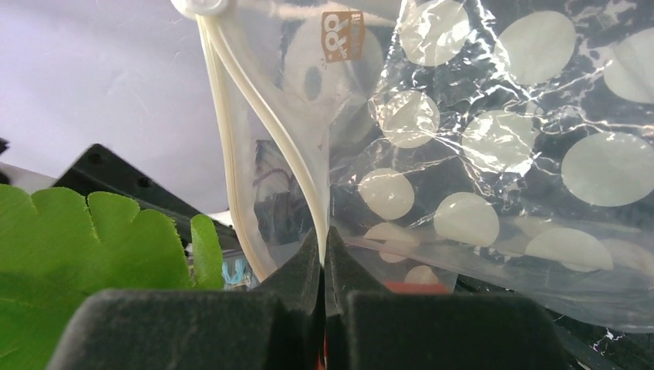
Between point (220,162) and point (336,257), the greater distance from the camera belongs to point (220,162).
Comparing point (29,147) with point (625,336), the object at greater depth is point (29,147).
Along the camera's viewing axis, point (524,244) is 31.2 centimetres out.
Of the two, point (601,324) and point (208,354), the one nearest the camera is point (208,354).
